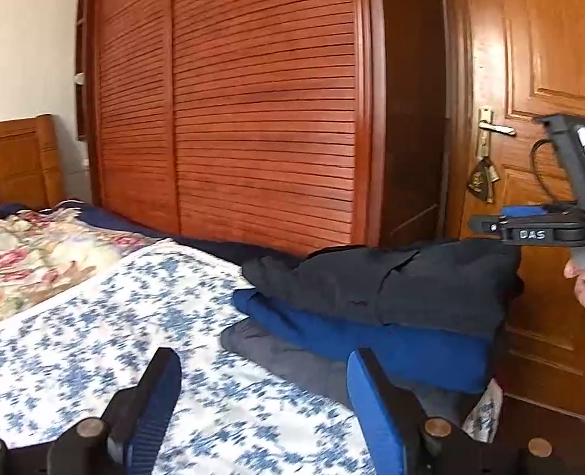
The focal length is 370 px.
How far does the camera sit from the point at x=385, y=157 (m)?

Maybe 0.714 m.

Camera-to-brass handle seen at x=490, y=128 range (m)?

It's 0.992 m away.

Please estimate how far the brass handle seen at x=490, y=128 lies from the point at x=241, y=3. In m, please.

Roughly 0.818 m in a straight line.

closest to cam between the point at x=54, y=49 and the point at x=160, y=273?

The point at x=160, y=273 is in front.

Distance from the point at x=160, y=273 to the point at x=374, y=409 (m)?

Estimated: 0.778 m.

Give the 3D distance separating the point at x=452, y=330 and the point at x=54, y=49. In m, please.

About 2.262 m.

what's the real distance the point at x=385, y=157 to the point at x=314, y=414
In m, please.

I get 0.507 m.

